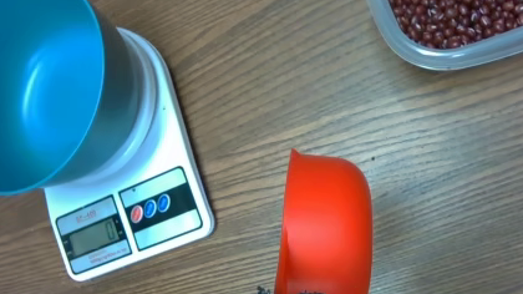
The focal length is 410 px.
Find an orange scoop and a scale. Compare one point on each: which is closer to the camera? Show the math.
Orange scoop: pixel (325, 243), depth ≈ 12.5 cm
Scale: pixel (131, 211), depth ≈ 35.4 cm
Comparison: 12.5 < 35.4
Closer to the camera: orange scoop
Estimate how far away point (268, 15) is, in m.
0.36
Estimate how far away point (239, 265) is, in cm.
34.2
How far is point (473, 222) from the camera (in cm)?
29.4
